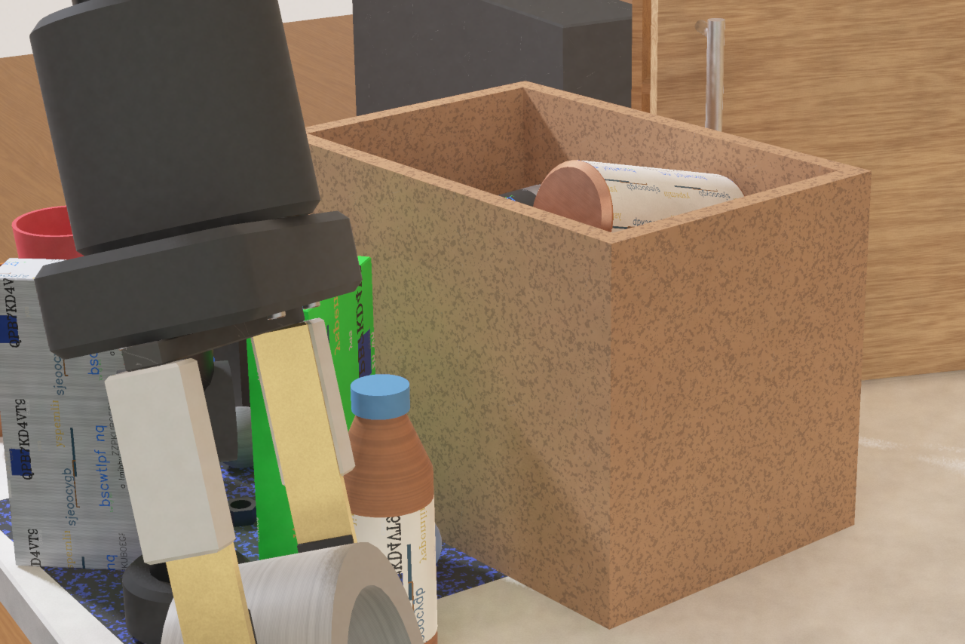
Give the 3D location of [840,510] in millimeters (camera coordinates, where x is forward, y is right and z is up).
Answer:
(1253, 212, -112)

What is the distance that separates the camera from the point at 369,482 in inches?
42.01

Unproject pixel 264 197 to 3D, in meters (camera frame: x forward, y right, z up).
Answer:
(0.552, -0.057, 0.032)

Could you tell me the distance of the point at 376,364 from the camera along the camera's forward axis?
1264mm

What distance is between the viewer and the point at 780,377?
1.186 metres

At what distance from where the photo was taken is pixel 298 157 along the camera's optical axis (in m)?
0.565

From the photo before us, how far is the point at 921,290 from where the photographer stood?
1.468 meters

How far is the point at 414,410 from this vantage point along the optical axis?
1244 mm

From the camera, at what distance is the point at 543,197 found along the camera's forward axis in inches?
47.24

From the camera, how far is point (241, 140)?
55.0 cm

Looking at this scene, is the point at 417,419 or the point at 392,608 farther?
the point at 417,419

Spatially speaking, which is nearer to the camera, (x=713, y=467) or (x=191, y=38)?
(x=191, y=38)

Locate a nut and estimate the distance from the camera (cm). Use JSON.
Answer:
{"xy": [243, 511], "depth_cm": 127.4}

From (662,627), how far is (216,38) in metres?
0.669

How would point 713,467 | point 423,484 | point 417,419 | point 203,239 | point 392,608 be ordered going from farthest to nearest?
1. point 417,419
2. point 713,467
3. point 423,484
4. point 392,608
5. point 203,239

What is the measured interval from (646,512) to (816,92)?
0.387m

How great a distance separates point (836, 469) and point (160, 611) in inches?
15.88

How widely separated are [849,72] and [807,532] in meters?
0.336
